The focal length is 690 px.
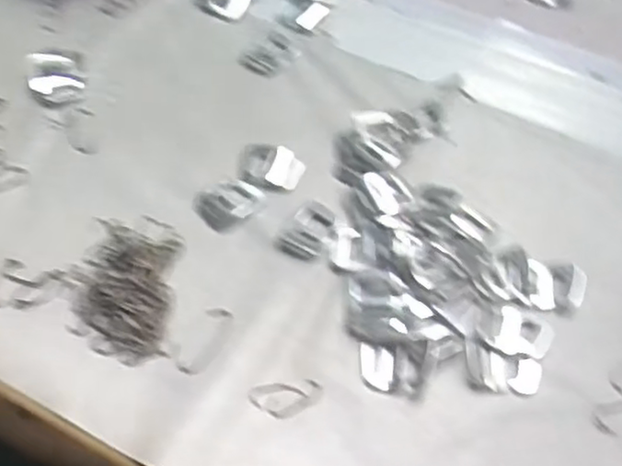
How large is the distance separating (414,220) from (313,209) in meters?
0.073

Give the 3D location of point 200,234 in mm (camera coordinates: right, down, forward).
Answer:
(-79, 1, 491)

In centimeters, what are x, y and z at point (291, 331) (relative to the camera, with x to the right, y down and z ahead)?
(-1.3, 6.4, 44.8)

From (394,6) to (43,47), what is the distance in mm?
312

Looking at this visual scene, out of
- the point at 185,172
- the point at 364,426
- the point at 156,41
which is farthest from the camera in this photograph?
the point at 156,41

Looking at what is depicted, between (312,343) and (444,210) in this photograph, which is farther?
(444,210)

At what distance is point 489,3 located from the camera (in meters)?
0.637

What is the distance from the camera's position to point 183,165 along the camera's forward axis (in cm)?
52.5

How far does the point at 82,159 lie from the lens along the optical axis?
0.531 m

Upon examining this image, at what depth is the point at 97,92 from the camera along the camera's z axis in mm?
570

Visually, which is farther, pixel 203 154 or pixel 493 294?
pixel 203 154

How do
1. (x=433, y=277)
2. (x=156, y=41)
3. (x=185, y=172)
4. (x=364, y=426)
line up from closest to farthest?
(x=364, y=426) < (x=433, y=277) < (x=185, y=172) < (x=156, y=41)

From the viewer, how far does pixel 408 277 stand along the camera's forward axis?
46.3cm

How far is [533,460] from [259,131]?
305mm

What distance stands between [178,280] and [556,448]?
10.28 inches

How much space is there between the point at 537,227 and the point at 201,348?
0.253 metres

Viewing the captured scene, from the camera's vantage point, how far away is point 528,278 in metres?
0.464

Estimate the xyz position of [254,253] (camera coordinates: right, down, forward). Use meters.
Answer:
(-0.039, 0.014, 0.482)

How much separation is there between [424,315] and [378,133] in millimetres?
156

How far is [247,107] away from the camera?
1.828ft

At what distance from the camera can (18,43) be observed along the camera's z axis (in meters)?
0.591

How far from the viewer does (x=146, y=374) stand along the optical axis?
43.5cm

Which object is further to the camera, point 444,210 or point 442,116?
point 442,116
